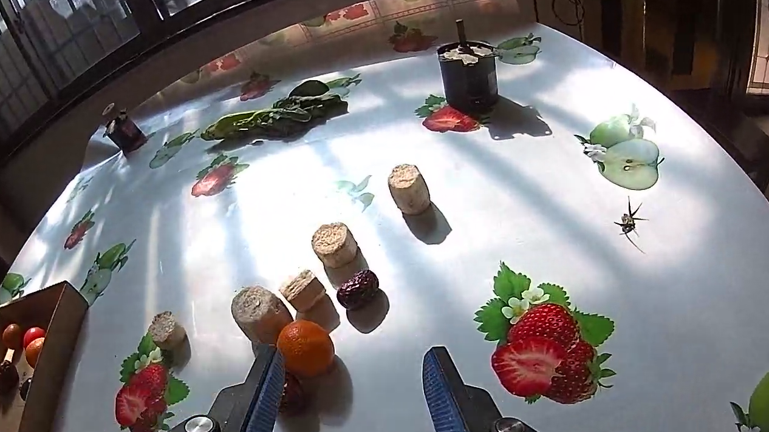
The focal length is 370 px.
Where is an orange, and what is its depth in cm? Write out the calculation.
Position in the image: (304, 343)
Edges: (295, 321), (316, 375)
Apparent size = √((316 − 295)² + (375 − 321)²) = 58 px
True size ≈ 3.1 cm
Distance = focal length × true size / apparent size = 370 × 3.1 / 58 = 19.8 cm
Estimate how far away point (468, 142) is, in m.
0.307
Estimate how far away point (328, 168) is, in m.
0.337
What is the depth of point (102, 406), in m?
0.227
